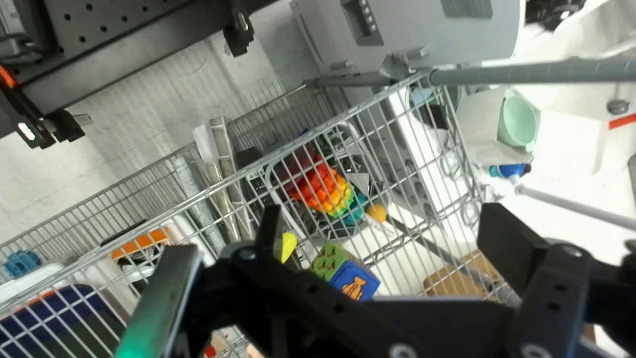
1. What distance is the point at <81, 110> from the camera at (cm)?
Estimated at 105.5 cm.
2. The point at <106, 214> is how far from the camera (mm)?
Estimated at 1088 mm.
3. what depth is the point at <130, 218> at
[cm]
Roughly 111.0 cm.
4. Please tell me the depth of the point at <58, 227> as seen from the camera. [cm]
Looks like 106.0 cm.
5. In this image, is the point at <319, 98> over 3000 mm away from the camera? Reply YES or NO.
NO.
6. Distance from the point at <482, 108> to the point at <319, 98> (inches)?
Around 21.1 in, point to point.
